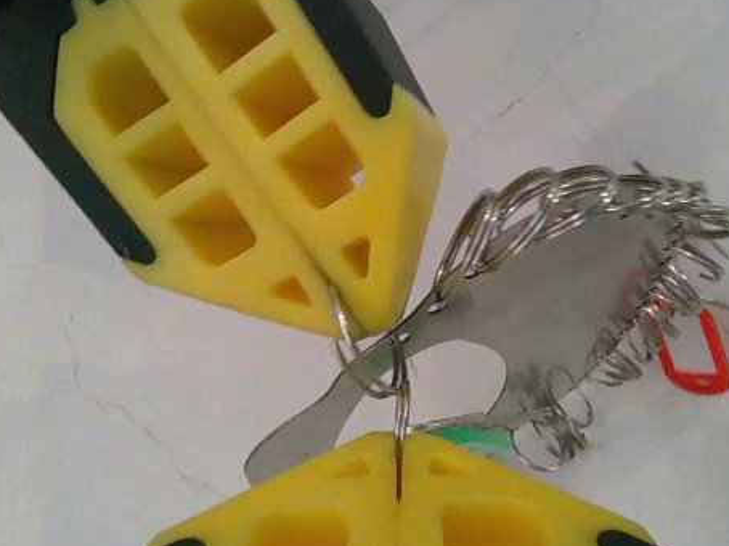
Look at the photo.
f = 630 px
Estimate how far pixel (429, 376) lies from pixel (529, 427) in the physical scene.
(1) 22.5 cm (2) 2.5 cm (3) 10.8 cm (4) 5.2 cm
(4) 5.2 cm
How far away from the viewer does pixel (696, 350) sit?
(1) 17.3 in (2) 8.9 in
(2) 8.9 in
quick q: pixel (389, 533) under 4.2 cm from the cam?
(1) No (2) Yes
(1) No
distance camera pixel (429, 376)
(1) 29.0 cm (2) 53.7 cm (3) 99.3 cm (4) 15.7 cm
(1) 29.0 cm
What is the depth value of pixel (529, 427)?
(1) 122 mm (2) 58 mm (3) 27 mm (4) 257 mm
(4) 257 mm
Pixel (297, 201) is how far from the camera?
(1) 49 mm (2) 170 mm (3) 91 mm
(3) 91 mm
